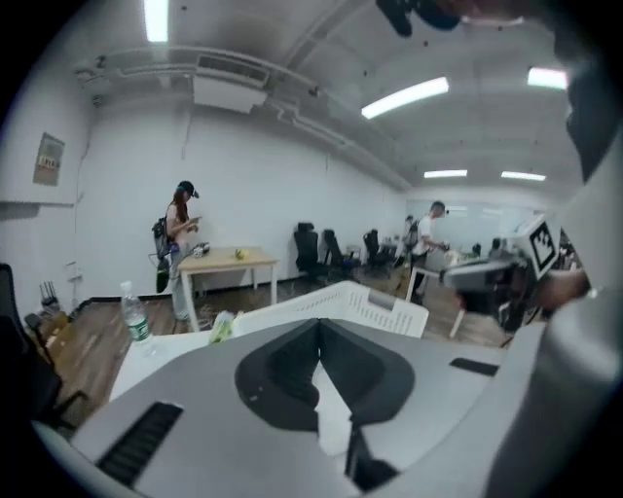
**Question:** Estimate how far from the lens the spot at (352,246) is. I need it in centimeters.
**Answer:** approx. 371.2 centimeters

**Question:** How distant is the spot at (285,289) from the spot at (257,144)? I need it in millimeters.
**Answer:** approx. 2526 millimeters

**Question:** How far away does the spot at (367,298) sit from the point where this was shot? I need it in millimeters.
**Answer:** approx. 406 millimeters

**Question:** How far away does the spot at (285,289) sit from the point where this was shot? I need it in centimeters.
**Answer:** approx. 252.7 centimeters

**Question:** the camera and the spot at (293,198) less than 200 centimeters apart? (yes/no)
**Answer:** no

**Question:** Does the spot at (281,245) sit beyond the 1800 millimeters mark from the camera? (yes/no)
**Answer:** yes

